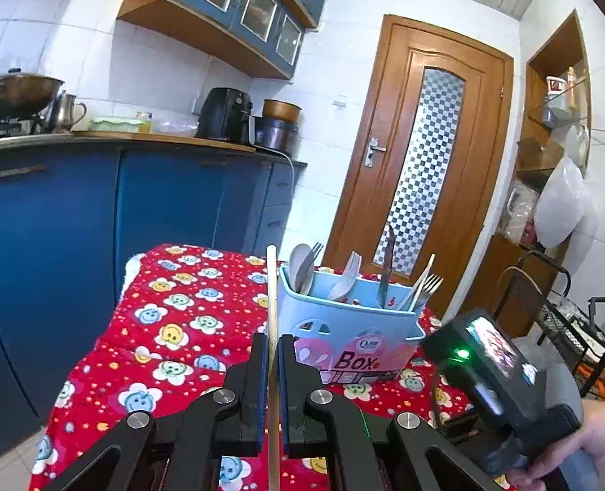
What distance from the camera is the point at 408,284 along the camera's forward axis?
5.303ft

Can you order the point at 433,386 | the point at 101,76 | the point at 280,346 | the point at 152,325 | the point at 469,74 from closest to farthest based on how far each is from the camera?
the point at 280,346 → the point at 152,325 → the point at 433,386 → the point at 101,76 → the point at 469,74

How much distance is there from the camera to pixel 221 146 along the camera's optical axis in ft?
2.836

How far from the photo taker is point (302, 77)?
155.4 cm

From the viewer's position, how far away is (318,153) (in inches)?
64.56

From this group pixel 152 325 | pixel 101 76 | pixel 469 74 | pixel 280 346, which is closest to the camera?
pixel 280 346

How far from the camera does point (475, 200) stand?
137.8cm

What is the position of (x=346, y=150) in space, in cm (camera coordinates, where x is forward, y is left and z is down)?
(158.2, -26.6, -56.8)

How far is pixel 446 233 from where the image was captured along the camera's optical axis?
4.859 ft

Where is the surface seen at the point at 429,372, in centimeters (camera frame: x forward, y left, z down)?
(35.5, -19.6, 18.5)

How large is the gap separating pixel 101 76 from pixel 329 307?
1189 millimetres

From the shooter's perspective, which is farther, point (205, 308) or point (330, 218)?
point (330, 218)

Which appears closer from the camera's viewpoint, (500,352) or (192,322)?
(500,352)

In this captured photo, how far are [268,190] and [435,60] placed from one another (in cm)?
131.9

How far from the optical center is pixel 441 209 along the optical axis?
57.81 inches

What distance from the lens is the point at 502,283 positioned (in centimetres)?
105.0

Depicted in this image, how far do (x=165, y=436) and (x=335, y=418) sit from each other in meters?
0.049

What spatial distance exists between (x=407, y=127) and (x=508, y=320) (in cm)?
115.3

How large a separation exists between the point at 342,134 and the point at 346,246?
687mm

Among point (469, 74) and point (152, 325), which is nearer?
point (152, 325)

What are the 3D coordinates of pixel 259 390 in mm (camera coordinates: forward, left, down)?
(79, 13, 46)

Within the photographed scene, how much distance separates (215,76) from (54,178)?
1263 millimetres

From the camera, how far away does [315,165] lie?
166.1 centimetres
